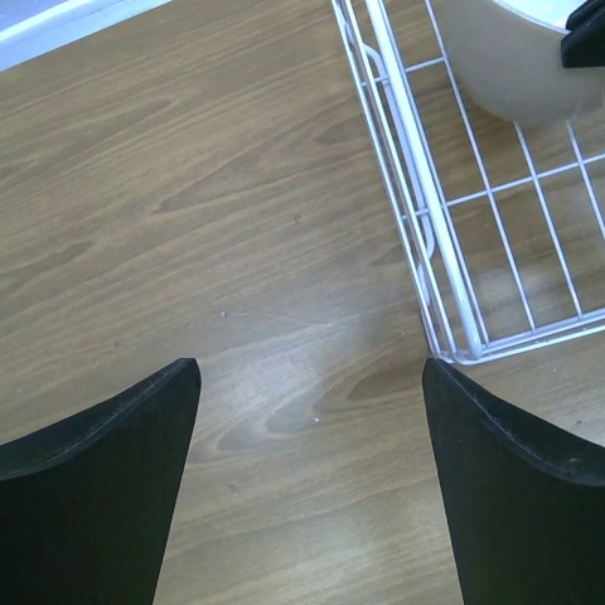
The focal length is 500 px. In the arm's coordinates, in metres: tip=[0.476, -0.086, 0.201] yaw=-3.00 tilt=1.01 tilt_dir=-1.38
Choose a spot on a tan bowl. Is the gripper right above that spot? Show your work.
Tan bowl: at (504, 53)
Where the gripper would land: (343, 372)
Error right in the image ≈ 0.079 m
Error up in the image ≈ 0.135 m
Image right, in the arm's axes = (cos(yaw), sin(yaw)) = (cos(-3.00), sin(-3.00)) = (-0.990, -0.141)
Image up, in the arm's axes = (-sin(yaw), cos(yaw)) = (0.141, -0.990)
Move = error right × image right + error up × image up = 0.079 × (-0.990, -0.141) + 0.135 × (0.141, -0.990) = (-0.059, -0.145) m
New position = tip + move = (0.476, -0.086) + (-0.059, -0.145) = (0.417, -0.231) m
Length of the move = √((-0.059)² + (-0.145)²) = 0.157 m
Lined up (within 0.02 m)? 0.157 ≥ 0.02, so no
